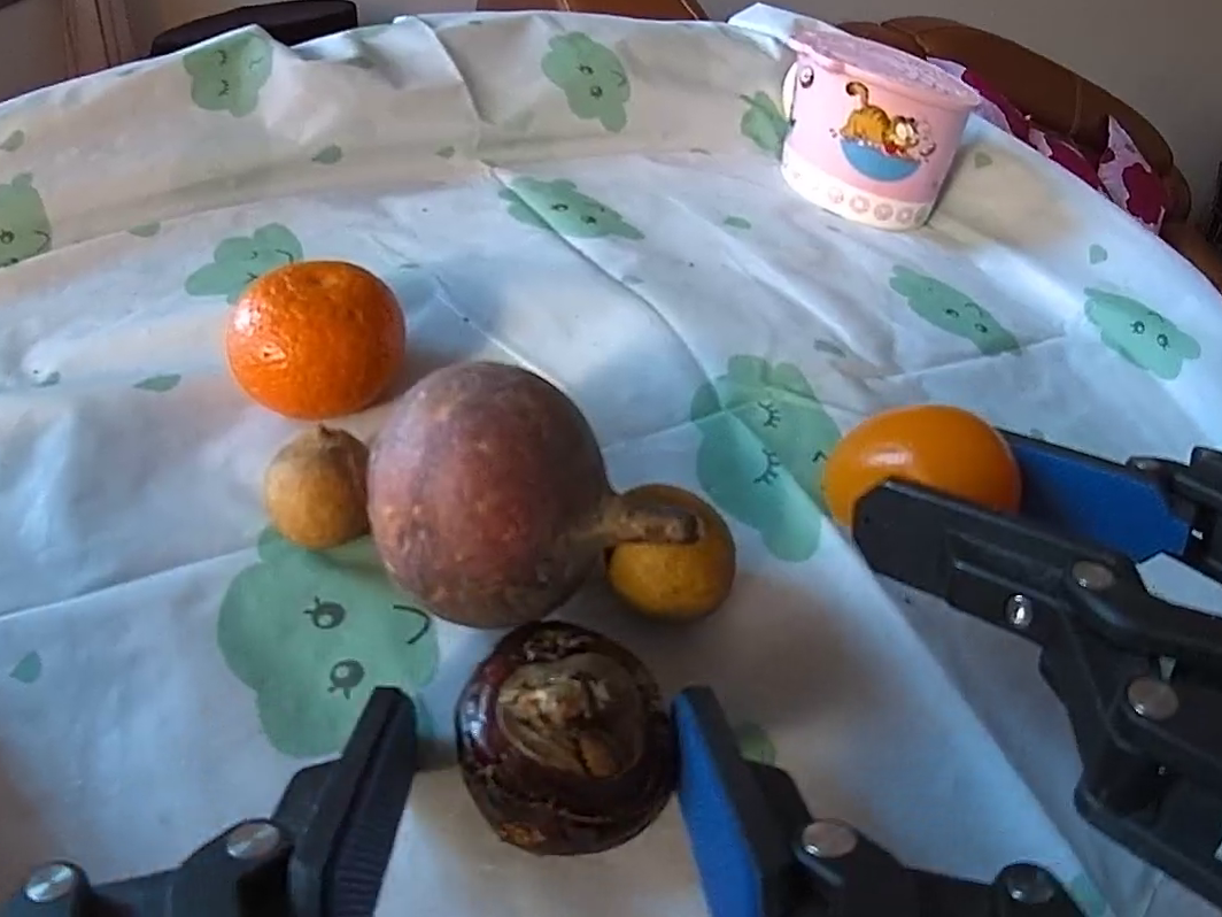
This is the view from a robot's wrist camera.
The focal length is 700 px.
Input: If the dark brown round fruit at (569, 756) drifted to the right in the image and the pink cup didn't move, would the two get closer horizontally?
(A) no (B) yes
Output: B
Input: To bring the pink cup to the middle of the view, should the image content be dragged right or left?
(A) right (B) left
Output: B
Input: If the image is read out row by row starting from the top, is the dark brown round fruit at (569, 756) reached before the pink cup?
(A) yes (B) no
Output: B
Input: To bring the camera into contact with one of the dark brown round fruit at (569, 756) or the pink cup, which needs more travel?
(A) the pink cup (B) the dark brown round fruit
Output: A
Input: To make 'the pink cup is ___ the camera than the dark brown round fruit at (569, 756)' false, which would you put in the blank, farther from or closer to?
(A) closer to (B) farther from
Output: A
